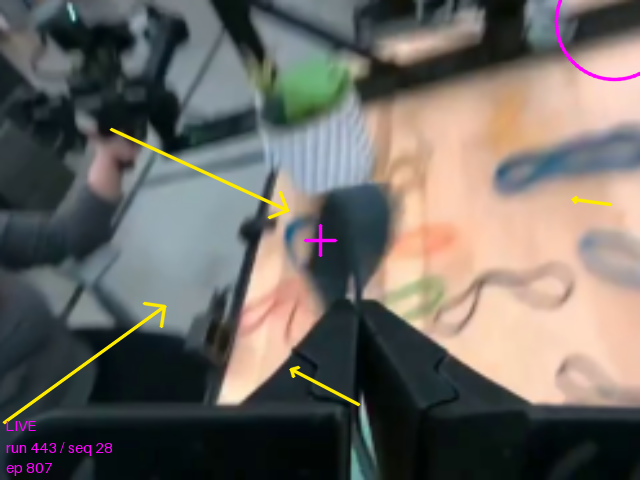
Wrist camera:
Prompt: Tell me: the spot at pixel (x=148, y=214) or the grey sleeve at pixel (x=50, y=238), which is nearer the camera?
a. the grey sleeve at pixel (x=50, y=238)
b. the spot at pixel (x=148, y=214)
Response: a

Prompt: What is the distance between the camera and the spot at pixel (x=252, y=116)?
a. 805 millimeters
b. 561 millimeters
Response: a

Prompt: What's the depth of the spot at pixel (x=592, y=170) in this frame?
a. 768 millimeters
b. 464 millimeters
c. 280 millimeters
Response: b

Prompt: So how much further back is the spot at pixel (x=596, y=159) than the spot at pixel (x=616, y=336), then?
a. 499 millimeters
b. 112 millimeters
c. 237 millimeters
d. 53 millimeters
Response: b

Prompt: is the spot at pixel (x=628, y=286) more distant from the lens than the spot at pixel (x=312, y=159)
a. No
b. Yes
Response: a

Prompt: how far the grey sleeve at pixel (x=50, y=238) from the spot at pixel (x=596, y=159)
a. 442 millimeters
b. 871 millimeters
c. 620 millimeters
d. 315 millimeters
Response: b

